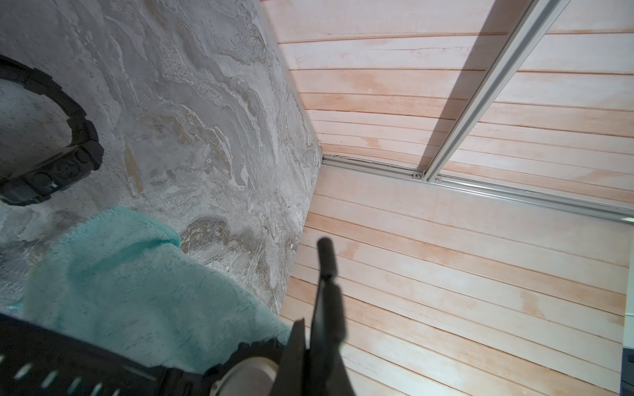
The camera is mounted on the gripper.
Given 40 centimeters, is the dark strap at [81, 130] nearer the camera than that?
yes
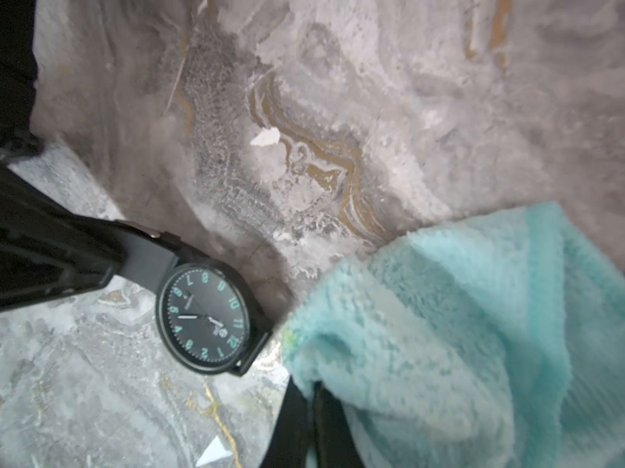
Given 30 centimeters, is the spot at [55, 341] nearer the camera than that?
yes
